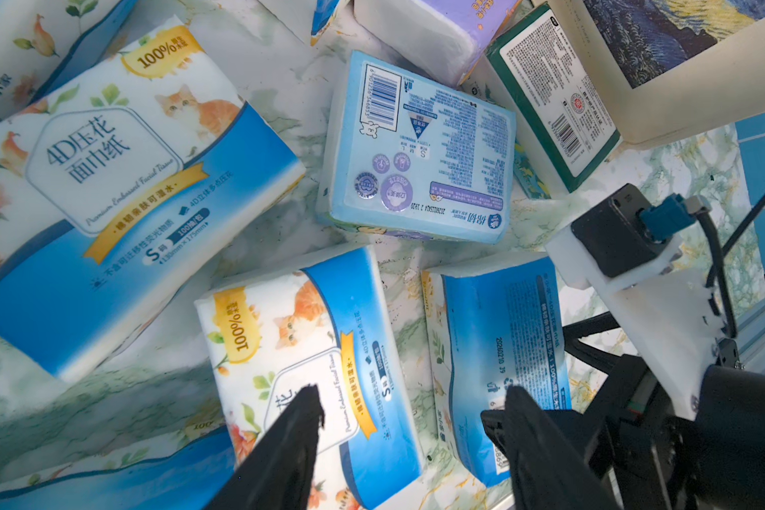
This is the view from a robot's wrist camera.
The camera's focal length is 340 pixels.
Side offset from my fingertips to the white-orange pack near <303, 348> (metres)? Reply in plain English.

The horizontal offset in the image from the tool tip to the white-orange pack near <303, 348> is 0.053 metres to the left.

Tell me the along-axis distance from the gripper's tips to the white-orange pack near <303, 348>. Use metres. Reply in plain English.

The remaining forward travel before the fingers are even with the white-orange pack near <303, 348> is 0.064 metres.

